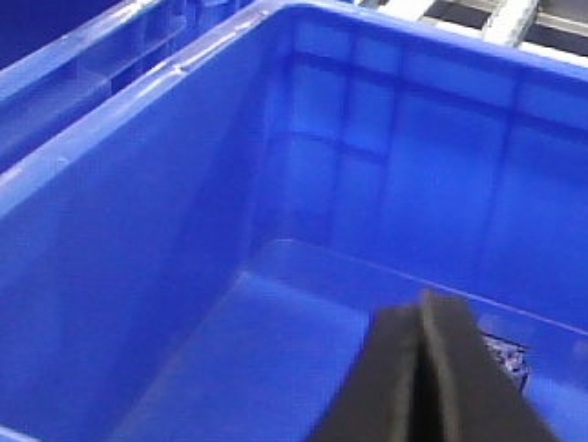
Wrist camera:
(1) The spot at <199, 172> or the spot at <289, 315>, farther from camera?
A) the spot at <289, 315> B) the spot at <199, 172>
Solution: A
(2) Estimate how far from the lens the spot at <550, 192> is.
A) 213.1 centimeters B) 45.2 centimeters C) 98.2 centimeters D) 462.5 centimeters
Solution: B
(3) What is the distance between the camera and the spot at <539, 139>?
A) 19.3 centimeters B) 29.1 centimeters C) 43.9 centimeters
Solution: C
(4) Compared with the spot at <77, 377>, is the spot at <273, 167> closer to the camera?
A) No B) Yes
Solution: A
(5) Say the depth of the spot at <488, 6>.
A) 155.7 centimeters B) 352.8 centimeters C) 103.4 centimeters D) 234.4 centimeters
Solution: C
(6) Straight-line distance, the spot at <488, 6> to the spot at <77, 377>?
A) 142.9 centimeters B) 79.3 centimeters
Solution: B
